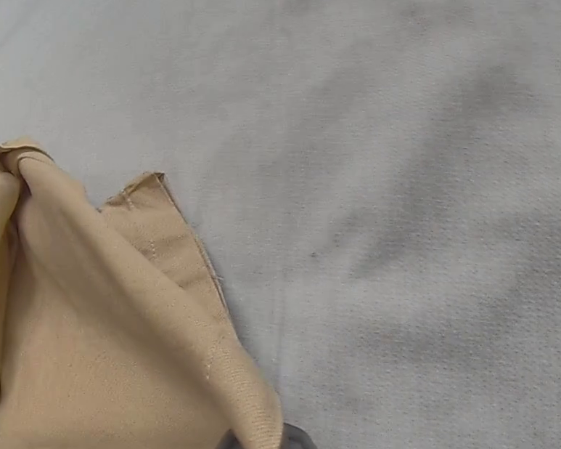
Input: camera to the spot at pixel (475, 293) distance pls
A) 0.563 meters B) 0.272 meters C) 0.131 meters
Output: C
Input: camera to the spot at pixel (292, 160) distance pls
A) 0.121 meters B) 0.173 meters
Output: B
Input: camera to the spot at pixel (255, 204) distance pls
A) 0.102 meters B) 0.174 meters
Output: B
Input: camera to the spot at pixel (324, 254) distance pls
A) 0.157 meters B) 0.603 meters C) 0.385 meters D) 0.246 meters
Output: A
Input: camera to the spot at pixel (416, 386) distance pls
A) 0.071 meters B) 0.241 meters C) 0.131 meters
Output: C
